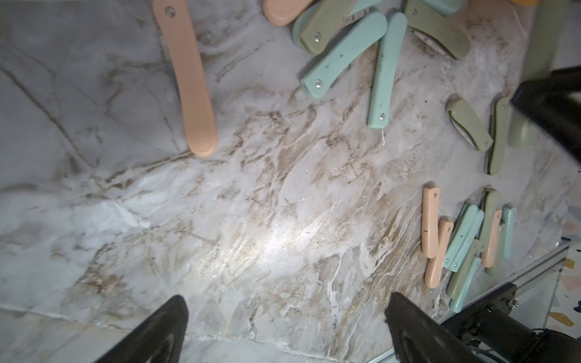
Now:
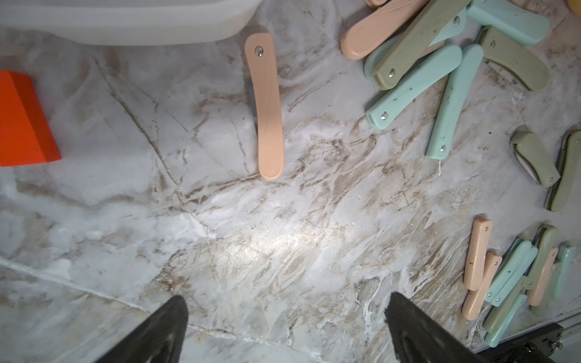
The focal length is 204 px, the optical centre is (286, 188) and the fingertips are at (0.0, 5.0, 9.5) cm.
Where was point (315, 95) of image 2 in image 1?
[244, 63]
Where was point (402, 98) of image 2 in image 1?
[334, 65]
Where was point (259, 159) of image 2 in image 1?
[186, 133]
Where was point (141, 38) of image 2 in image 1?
out of view
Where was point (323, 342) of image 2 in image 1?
[289, 330]
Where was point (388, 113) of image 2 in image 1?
[322, 81]
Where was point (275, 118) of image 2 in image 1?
[199, 87]
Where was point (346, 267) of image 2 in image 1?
[303, 246]
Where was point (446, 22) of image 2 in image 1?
out of view
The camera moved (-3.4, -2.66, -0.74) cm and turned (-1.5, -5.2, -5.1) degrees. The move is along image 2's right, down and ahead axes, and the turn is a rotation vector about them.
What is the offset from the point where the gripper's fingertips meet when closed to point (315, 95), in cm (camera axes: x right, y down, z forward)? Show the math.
Same point in image 1: (244, 63)
Lens distortion: small
Without the rotation = (244, 63) rotated by (1.5, 5.2, 5.1) degrees = (274, 55)
Disparity in x = 274 - 315 = -41 px
Pixels from centre = 274 - 286 = -12 px
Depth = (focal length × move right - pixels from centre × move ahead) / disparity = (204 × (-3.4) - (-12) × (-0.74)) / (-41) = (-693.6 - 8.88) / (-41) = -702.48 / (-41) = 17.1 cm
Right of the camera ≈ 2.4 cm
Down from the camera ≈ -7.3 cm
Offset = (right, down, depth) - fingertips = (2.4, -7.3, 17.1) - (0.0, 5.0, 9.5) = (2.4, -12.3, 7.6) cm
Would closing now pinch that exact spot? no
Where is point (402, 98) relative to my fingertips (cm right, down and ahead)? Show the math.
Same point in image 1: (334, 65)
Lens distortion: small
Without the rotation = (334, 65) rotated by (1.5, 5.2, 5.1) degrees = (367, 60)
Disparity in y = 60 - 98 = -38 px
Pixels from centre = 60 - 188 = -128 px
Depth = (focal length × move down - pixels from centre × move ahead) / disparity = (204 × (-2.66) - (-128) × (-0.74)) / (-38) = (-542.64 - 94.72) / (-38) = -637.36 / (-38) = 16.8 cm
Right of the camera ≈ 9.6 cm
Down from the camera ≈ -6.9 cm
Offset = (right, down, depth) - fingertips = (9.6, -6.9, 16.8) - (0.0, 5.0, 9.5) = (9.6, -11.9, 7.3) cm
Would closing now pinch that exact spot? no
